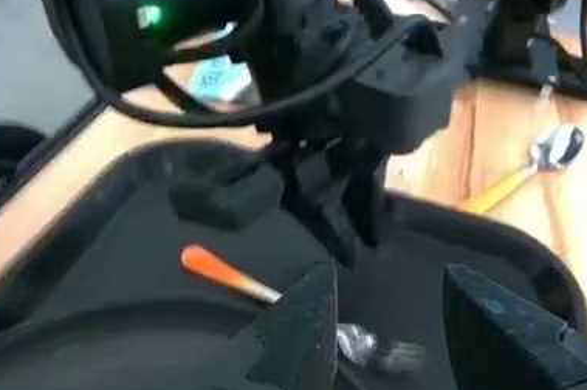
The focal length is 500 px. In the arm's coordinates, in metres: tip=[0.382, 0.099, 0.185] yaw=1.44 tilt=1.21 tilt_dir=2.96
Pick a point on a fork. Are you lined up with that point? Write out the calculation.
Fork: at (377, 353)
Spot straight below the gripper: below the image
Error right in the image ≈ 0.034 m
Error up in the image ≈ 0.099 m
Image right, in the arm's axes = (cos(yaw), sin(yaw)) = (cos(1.44), sin(1.44)) = (0.130, 0.991)
Image up, in the arm's axes = (-sin(yaw), cos(yaw)) = (-0.991, 0.130)
Move = error right × image right + error up × image up = 0.034 × (0.130, 0.991) + 0.099 × (-0.991, 0.130) = (-0.094, 0.047) m
Target = tip + move = (0.382, 0.099) + (-0.094, 0.047) = (0.288, 0.146) m
Distance to move = √((-0.094)² + 0.047²) = 0.105 m
Lined up (within 0.02 m)? 0.105 ≥ 0.02, so no
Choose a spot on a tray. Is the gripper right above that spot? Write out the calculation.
Tray: at (101, 263)
Spot straight below the gripper: below the image
Error right in the image ≈ -0.148 m
Error up in the image ≈ 0.147 m
Image right, in the arm's axes = (cos(yaw), sin(yaw)) = (cos(1.44), sin(1.44)) = (0.130, 0.991)
Image up, in the arm's axes = (-sin(yaw), cos(yaw)) = (-0.991, 0.130)
Move = error right × image right + error up × image up = -0.148 × (0.130, 0.991) + 0.147 × (-0.991, 0.130) = (-0.165, -0.128) m
Target = tip + move = (0.382, 0.099) + (-0.165, -0.128) = (0.217, -0.029) m
Distance to move = √((-0.165)² + (-0.128)²) = 0.209 m
Lined up (within 0.02 m)? 0.209 ≥ 0.02, so no
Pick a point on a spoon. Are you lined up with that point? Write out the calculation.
Spoon: at (556, 147)
Spot straight below the gripper: below the image
Error right in the image ≈ 0.212 m
Error up in the image ≈ 0.320 m
Image right, in the arm's axes = (cos(yaw), sin(yaw)) = (cos(1.44), sin(1.44)) = (0.130, 0.991)
Image up, in the arm's axes = (-sin(yaw), cos(yaw)) = (-0.991, 0.130)
Move = error right × image right + error up × image up = 0.212 × (0.130, 0.991) + 0.320 × (-0.991, 0.130) = (-0.290, 0.252) m
Target = tip + move = (0.382, 0.099) + (-0.290, 0.252) = (0.092, 0.351) m
Distance to move = √((-0.290)² + 0.252²) = 0.384 m
Lined up (within 0.02 m)? 0.384 ≥ 0.02, so no
